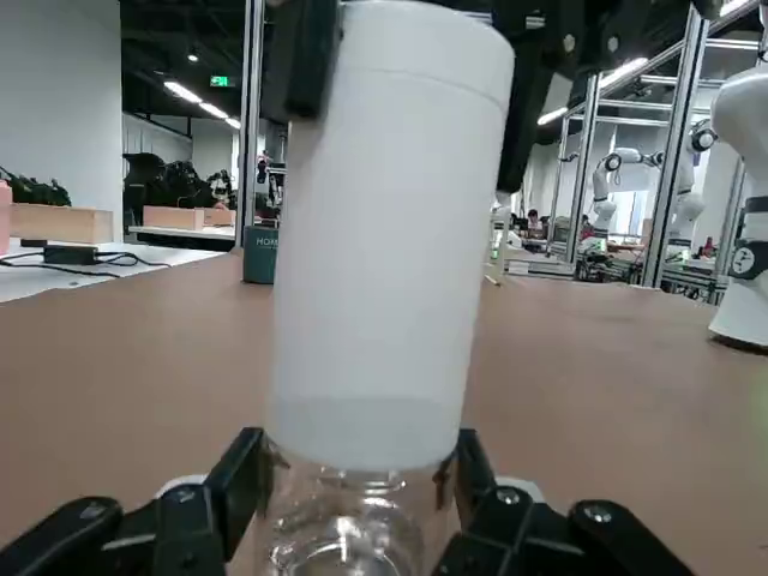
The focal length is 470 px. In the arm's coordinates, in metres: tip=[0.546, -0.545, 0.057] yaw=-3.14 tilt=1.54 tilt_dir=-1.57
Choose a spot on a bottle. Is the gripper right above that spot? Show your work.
Bottle: pixel (348, 540)
Where the gripper would land: below the image
Error right in the image ≈ -0.001 m
Error up in the image ≈ -0.035 m (as if seen from straight overhead; perspective puts the point's pixel above the landing spot)
Image right, in the arm's axes = (cos(yaw), sin(yaw)) = (cos(-3.14), sin(-3.14)) = (-1.000, -0.002)
Image up, in the arm's axes = (-sin(yaw), cos(yaw)) = (0.002, -1.000)
Move = error right × image right + error up × image up = -0.001 × (-1.000, -0.002) + (-0.035) × (0.002, -1.000) = (0.001, 0.035) m
Goal = tip + move = (0.546, -0.545) + (0.001, 0.035) = (0.547, -0.510) m
Length of the move = √(0.001² + 0.035²) = 0.035 m
Lined up (within 0.02 m)? 0.035 ≥ 0.02, so no
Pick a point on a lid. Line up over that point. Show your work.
Lid: pixel (384, 227)
Where the gripper would land: below the image
Error right in the image ≈ 0.003 m
Error up in the image ≈ -0.033 m (as if seen from straight overhead; perspective puts the point's pixel above the landing spot)
Image right, in the arm's axes = (cos(yaw), sin(yaw)) = (cos(-3.14), sin(-3.14)) = (-1.000, -0.002)
Image up, in the arm's axes = (-sin(yaw), cos(yaw)) = (0.002, -1.000)
Move = error right × image right + error up × image up = 0.003 × (-1.000, -0.002) + (-0.033) × (0.002, -1.000) = (-0.003, 0.033) m
Goal = tip + move = (0.546, -0.545) + (-0.003, 0.033) = (0.543, -0.512) m
Length of the move = √((-0.003)² + 0.033²) = 0.033 m
Lined up before moving (within 0.02 m)? 0.033 ≥ 0.02, so no
